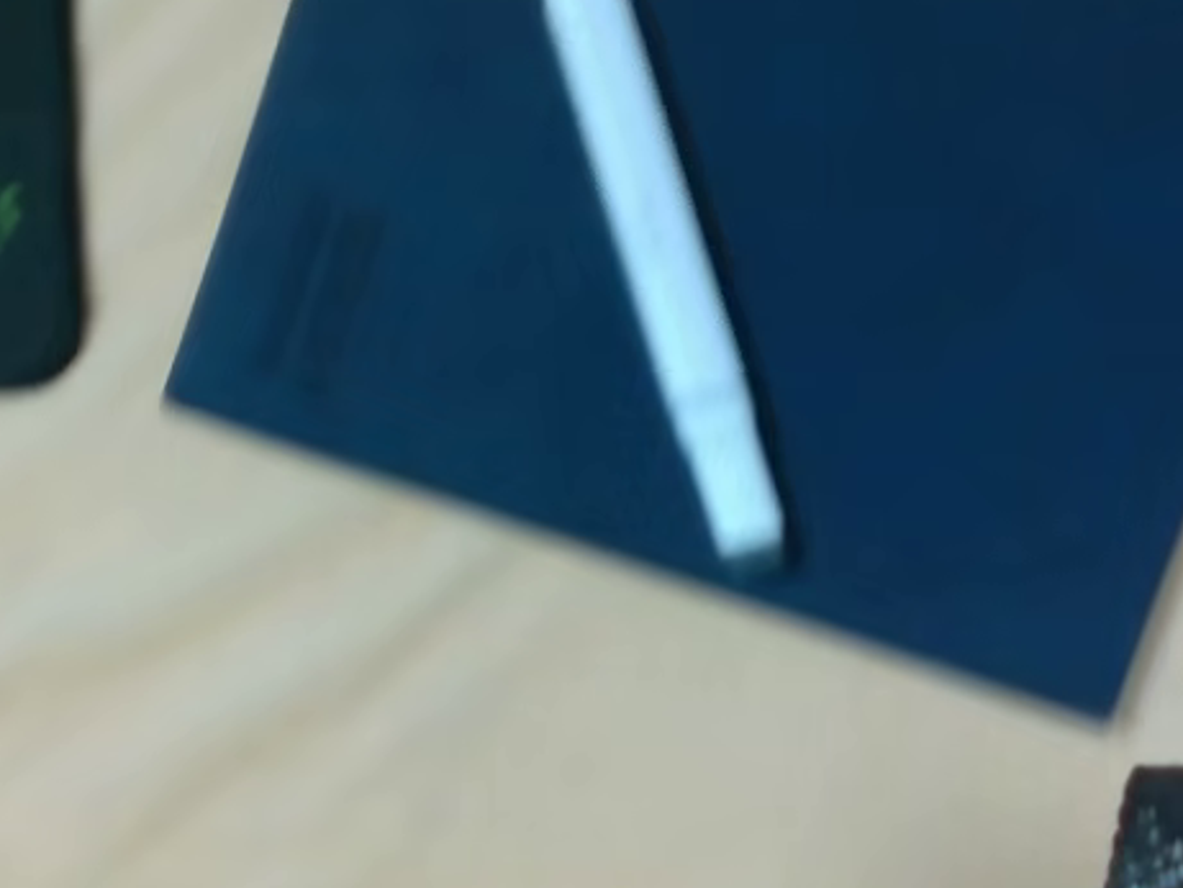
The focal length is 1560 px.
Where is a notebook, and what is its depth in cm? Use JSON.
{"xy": [973, 134], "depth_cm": 33.3}
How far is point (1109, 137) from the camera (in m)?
0.33
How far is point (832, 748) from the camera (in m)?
0.36
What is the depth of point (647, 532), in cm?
34.0
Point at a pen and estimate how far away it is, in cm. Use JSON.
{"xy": [609, 78], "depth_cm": 32.8}
